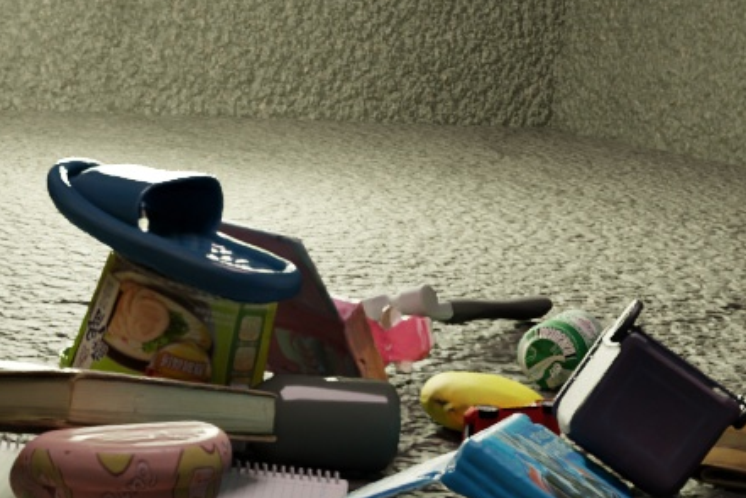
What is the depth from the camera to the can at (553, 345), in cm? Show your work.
Edge pixels: (581, 309), (527, 382)
Actual size across the view: about 7.5 cm
Size in the image = sqrt((581 - 527)^2 + (382 - 309)^2) = 91 px
Focal length: about 1550 px
Distance from the camera = focal length * actual size / size in the image = 1550 * 7.5 / 91 = 127.7 cm
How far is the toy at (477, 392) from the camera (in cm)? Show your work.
Edge pixels: (431, 420), (529, 386)
Actual size across the view: about 7.5 cm
Size in the image = sqrt((529 - 431)^2 + (420 - 386)^2) = 104 px
Distance from the camera = focal length * actual size / size in the image = 1550 * 7.5 / 104 = 111.8 cm
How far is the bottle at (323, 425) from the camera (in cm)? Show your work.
Edge pixels: (246, 451), (398, 451)
Actual size across the view: about 9.8 cm
Size in the image = 398 - 246 = 152 px
Distance from the camera = focal length * actual size / size in the image = 1550 * 9.8 / 152 = 99.9 cm
